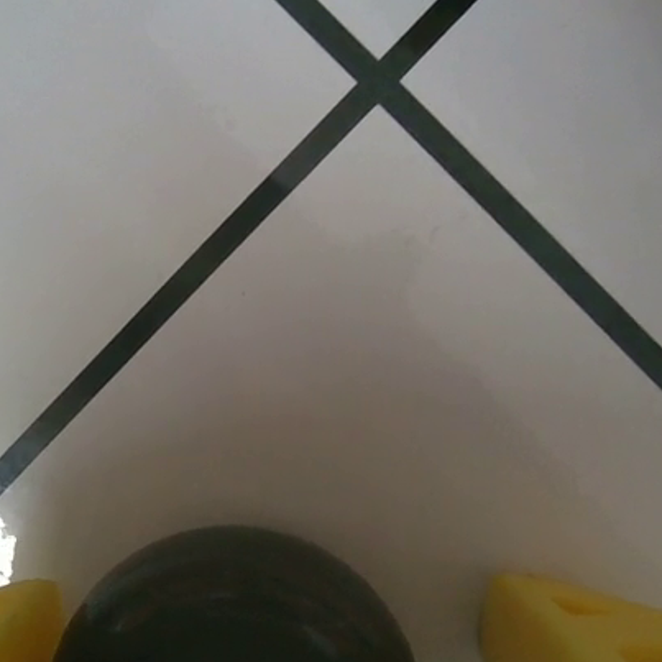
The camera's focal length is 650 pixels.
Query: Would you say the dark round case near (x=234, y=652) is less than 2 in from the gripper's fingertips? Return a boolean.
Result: true
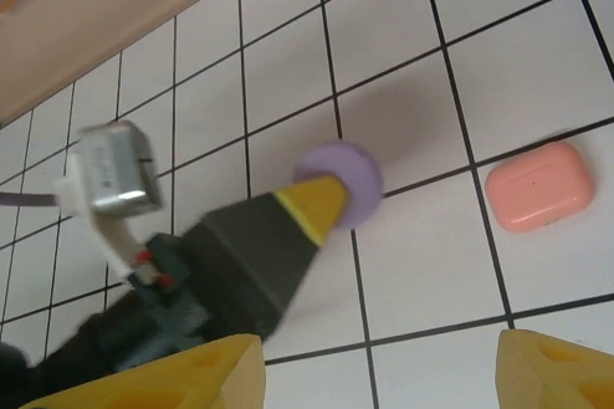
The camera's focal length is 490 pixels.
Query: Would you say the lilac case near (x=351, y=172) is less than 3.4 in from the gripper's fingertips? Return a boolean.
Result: false
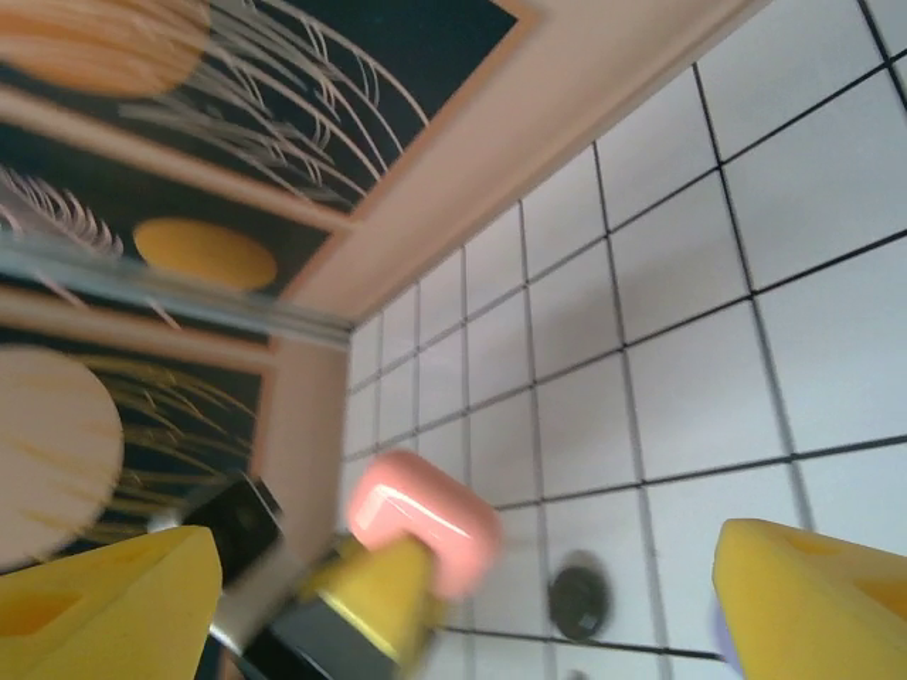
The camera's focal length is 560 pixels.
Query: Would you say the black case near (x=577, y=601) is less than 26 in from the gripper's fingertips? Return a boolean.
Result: true
